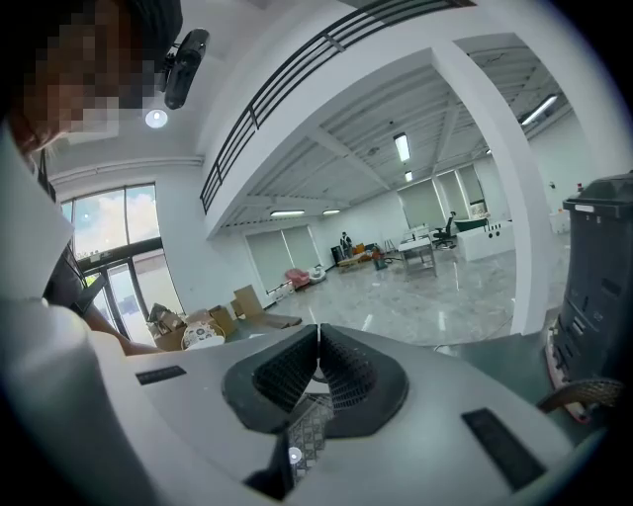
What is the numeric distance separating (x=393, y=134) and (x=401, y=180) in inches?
135.81

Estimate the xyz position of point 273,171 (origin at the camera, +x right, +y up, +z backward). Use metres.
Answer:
(-0.745, 1.358, -2.289)

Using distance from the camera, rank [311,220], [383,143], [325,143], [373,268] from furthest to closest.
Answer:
[311,220]
[373,268]
[383,143]
[325,143]

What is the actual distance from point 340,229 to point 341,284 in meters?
3.27

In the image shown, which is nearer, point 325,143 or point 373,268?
point 325,143

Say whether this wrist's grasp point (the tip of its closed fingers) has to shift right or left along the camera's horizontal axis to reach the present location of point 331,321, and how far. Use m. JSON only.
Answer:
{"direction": "right", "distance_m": 0.271}

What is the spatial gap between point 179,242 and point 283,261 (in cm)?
349.7

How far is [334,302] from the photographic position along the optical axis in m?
3.46

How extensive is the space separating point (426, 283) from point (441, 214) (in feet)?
13.43

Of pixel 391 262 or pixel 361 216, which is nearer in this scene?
pixel 391 262

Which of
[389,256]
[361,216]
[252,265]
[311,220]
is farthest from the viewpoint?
[311,220]

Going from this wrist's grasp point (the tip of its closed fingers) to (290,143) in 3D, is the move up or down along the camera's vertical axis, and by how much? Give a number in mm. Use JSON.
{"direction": "up", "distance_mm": 1270}

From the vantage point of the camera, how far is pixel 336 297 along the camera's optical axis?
12.103 feet

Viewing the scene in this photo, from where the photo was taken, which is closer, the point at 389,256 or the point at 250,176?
the point at 250,176

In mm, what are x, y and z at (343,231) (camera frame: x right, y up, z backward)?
(1228, 970, -7015)

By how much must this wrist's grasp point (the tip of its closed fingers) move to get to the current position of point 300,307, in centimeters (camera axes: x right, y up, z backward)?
(-45.9, -142.0, -369.5)

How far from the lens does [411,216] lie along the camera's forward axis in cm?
557.7

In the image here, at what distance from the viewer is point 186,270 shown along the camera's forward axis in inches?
121.02

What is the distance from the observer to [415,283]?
289.4 cm

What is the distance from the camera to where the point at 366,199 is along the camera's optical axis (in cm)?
618.4

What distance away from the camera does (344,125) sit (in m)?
1.65

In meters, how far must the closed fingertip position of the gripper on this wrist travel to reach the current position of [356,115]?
2.34

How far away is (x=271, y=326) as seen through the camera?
9.132 ft

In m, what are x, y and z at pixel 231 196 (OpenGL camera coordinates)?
(-1.425, 0.930, -2.207)

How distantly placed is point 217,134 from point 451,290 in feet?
19.48

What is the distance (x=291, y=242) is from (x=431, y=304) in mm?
5304

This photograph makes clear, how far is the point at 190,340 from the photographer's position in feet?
4.44
